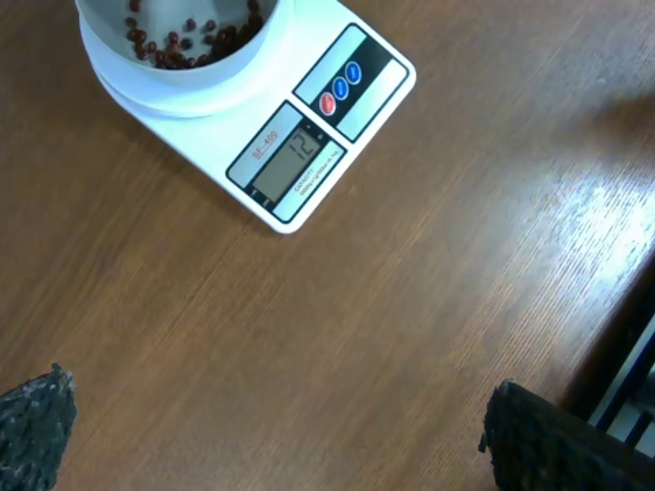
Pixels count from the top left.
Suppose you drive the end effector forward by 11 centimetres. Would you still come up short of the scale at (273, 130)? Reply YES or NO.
YES
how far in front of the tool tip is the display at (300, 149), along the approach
approx. 0.231 metres
